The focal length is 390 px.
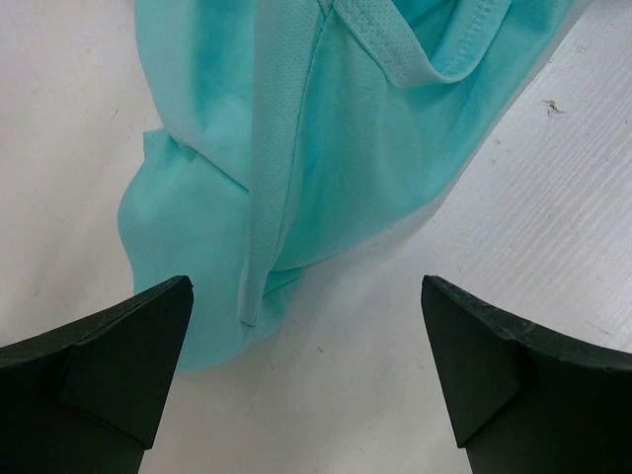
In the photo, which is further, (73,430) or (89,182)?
(89,182)

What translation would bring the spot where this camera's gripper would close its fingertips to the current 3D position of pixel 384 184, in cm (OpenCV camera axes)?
(3.3, -4.0, 1.1)

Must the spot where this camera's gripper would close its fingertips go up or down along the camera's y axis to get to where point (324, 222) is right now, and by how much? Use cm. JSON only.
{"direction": "up", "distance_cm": 2.5}

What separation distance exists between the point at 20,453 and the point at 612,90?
23.6 centimetres

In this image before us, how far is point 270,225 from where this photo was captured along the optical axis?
149 millimetres

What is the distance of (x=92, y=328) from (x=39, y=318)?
258mm

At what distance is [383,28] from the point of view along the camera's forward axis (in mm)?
122

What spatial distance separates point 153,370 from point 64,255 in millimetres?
223

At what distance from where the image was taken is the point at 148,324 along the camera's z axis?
0.115m

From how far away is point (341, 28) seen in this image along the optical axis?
12.5 centimetres

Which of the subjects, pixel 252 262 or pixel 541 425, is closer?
pixel 541 425

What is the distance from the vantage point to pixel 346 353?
0.204m

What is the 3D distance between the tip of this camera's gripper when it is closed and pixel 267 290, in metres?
0.062

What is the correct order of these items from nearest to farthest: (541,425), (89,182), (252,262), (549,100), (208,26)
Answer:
(541,425) < (252,262) < (549,100) < (208,26) < (89,182)

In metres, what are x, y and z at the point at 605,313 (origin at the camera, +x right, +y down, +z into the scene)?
(0.124, 0.031, 0.165)

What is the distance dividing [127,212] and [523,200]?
0.226m

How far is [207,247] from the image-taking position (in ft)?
0.743

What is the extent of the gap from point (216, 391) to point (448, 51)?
225 millimetres

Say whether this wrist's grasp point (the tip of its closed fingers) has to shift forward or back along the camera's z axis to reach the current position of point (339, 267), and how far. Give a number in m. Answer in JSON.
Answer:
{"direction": "forward", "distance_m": 0.060}

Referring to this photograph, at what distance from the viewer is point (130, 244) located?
0.812 ft

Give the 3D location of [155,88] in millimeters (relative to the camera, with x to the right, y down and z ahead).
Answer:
(-92, -87, 216)

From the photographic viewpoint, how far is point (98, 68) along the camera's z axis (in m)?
0.292

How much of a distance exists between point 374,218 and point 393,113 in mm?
47

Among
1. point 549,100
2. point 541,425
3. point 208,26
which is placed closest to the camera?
point 541,425

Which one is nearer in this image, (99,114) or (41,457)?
(41,457)

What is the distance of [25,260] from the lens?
30.5cm

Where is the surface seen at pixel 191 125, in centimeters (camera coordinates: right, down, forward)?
(-6.7, -6.1, 20.2)
